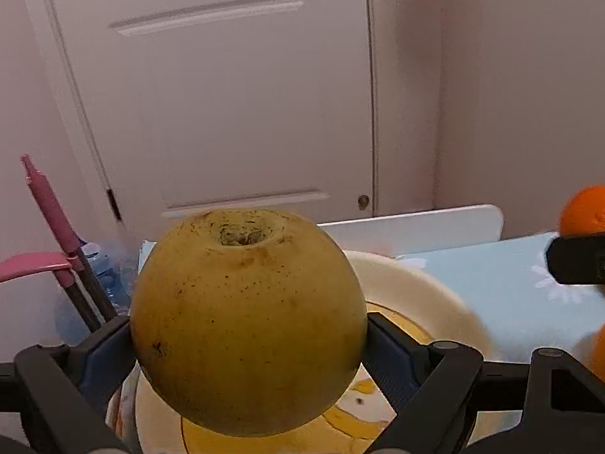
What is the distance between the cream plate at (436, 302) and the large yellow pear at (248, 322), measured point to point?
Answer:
around 0.207 meters
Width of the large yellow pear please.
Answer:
around 0.067 meters
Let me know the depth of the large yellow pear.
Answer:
around 0.115 meters
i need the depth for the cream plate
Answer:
around 0.283 meters
